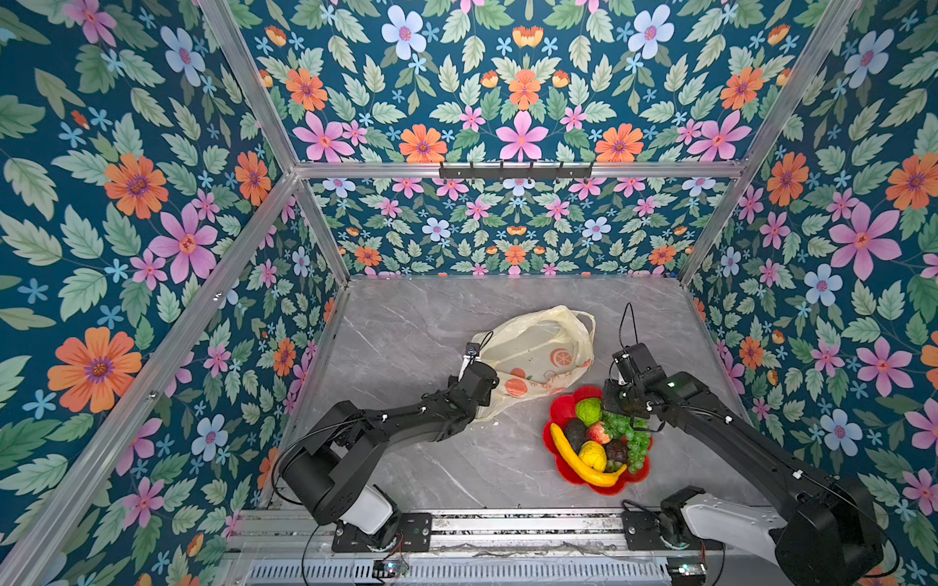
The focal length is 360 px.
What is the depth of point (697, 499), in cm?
65.7
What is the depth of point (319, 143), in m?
0.903
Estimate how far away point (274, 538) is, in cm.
76.2
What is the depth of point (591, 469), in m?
0.786
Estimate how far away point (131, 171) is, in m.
0.557
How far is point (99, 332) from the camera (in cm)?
51.6
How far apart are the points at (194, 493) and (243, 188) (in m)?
0.636
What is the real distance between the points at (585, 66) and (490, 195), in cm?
38.7
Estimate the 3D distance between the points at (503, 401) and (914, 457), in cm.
75.5
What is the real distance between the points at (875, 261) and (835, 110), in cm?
32.4
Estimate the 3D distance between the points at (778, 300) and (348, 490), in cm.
100.8
